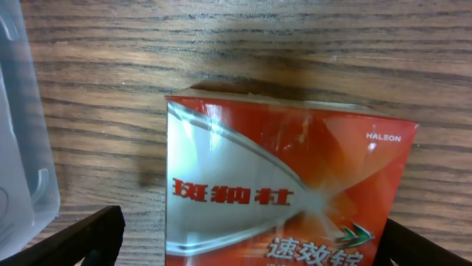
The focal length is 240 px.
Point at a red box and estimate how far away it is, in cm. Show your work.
Location: (287, 184)
Edge pixels: (167, 173), (401, 175)
Apparent span = sqrt((401 - 167)**2 + (175 - 173)**2) = 234 px
Actual span ~ 6.8 cm
Distance from the camera = focal length * actual span / apparent span = 240 * 6.8 / 234 = 7.0 cm
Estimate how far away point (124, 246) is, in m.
0.122
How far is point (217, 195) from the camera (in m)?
0.073
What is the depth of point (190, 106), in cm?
6.6
